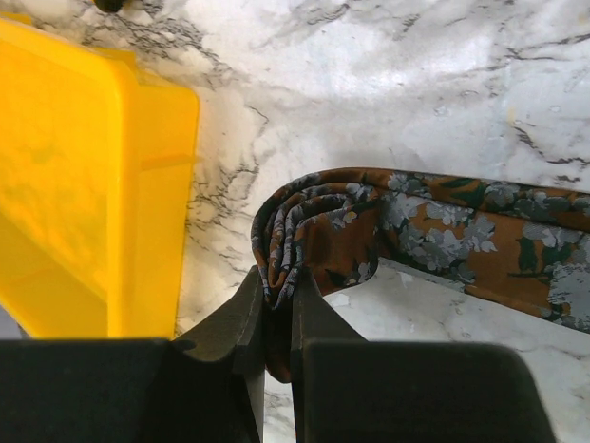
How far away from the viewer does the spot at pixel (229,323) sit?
8.8 centimeters.
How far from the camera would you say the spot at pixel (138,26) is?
23.7 centimeters.
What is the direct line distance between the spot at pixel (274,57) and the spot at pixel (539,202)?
13.6 centimeters.
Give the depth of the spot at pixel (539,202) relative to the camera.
13.2 centimeters.
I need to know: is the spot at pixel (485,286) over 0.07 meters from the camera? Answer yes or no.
Yes.
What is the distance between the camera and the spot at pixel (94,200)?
31.7 centimeters.
